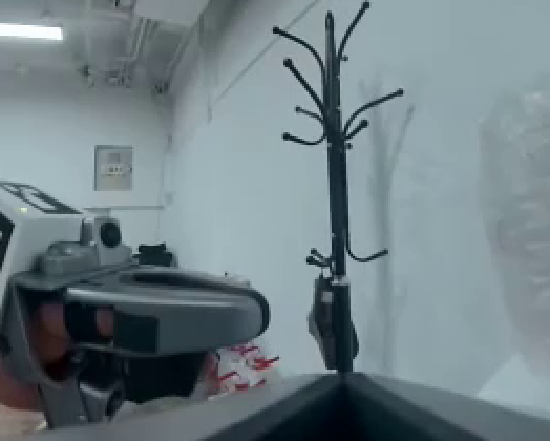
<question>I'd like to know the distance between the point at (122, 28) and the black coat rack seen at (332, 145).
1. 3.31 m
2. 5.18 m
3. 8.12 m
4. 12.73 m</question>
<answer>1.</answer>
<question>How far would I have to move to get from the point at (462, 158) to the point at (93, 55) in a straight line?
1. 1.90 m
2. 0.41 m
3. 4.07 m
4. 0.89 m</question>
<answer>3.</answer>
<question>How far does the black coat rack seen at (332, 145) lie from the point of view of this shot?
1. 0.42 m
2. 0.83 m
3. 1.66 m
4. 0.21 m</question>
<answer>2.</answer>
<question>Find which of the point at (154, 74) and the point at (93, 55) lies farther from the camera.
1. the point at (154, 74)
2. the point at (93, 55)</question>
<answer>1.</answer>
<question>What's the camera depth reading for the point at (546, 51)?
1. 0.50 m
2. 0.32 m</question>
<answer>1.</answer>
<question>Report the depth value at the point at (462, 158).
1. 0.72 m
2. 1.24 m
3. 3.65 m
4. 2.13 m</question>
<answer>1.</answer>
